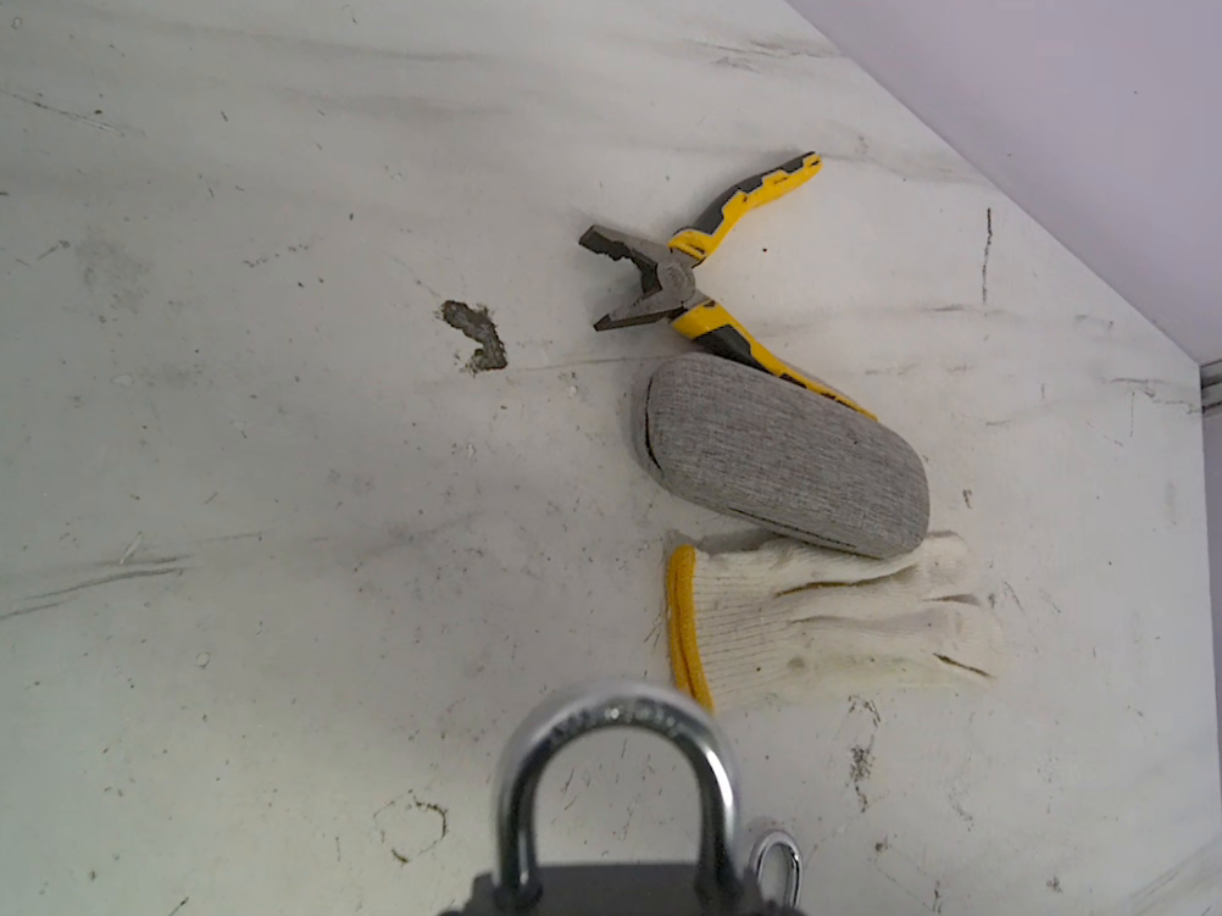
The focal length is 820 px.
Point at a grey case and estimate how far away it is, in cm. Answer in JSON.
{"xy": [755, 449], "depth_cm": 34.2}
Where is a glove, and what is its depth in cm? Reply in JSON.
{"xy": [795, 621], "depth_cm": 36.4}
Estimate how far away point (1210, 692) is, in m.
0.58
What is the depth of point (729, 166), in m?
0.42
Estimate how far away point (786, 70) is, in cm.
46.0
